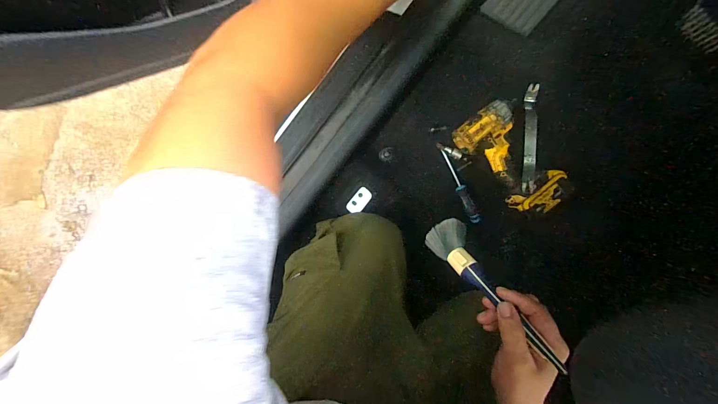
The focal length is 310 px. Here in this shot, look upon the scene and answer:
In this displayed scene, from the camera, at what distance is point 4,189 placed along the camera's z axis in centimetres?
103.8

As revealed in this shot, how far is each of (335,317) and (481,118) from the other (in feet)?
1.54

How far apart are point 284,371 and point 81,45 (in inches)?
24.27

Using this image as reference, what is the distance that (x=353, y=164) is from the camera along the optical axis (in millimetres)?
622

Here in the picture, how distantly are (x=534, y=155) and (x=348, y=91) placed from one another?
39.3cm

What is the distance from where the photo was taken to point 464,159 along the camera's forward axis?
2.246ft

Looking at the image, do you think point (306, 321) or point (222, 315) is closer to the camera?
point (222, 315)

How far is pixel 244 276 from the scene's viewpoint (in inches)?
6.64

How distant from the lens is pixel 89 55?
1.759 ft

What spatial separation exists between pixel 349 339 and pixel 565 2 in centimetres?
72.1

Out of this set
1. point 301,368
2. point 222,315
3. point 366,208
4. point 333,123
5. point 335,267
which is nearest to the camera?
point 222,315

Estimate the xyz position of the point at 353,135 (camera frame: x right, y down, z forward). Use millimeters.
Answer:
(-10, -126, 591)

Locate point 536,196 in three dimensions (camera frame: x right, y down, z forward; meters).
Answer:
(0.354, -0.012, 0.623)

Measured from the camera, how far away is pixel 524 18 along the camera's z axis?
0.62 metres

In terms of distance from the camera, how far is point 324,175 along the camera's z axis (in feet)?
1.94

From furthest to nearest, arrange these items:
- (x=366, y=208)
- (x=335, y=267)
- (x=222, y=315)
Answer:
(x=366, y=208), (x=335, y=267), (x=222, y=315)

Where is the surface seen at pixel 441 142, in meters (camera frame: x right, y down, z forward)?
(0.180, -0.130, 0.684)

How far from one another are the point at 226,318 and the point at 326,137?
0.47 metres

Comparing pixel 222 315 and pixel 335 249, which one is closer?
pixel 222 315

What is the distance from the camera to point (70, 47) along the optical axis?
50.7cm

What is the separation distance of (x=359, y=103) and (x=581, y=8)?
446 millimetres

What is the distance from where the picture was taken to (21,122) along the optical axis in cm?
100.8

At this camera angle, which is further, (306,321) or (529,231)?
(529,231)
